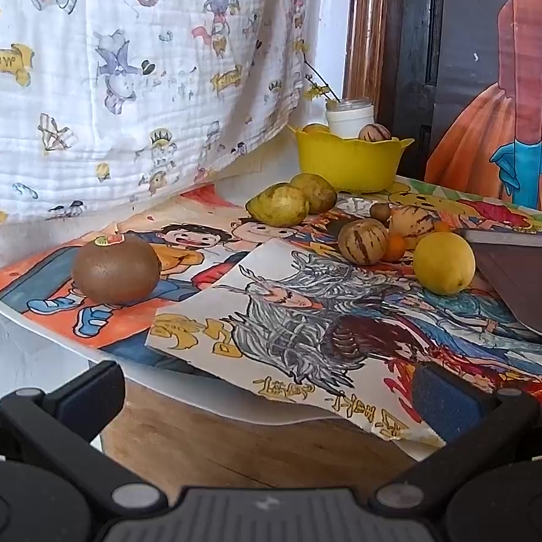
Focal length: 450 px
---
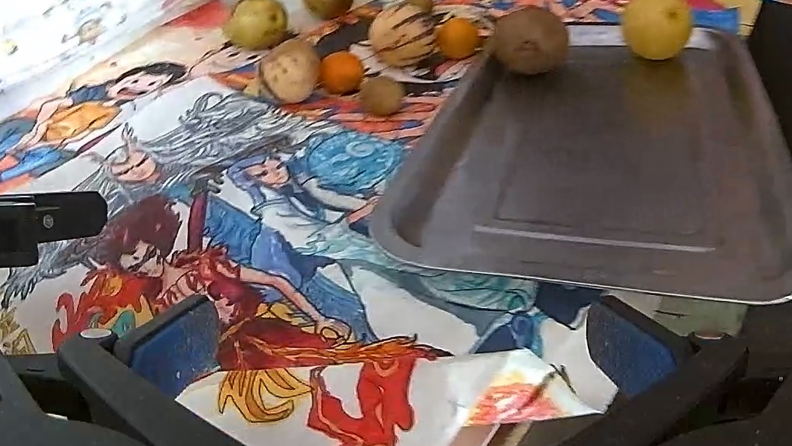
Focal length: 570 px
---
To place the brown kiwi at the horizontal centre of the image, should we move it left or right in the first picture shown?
Right.
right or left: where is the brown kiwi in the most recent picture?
Right.
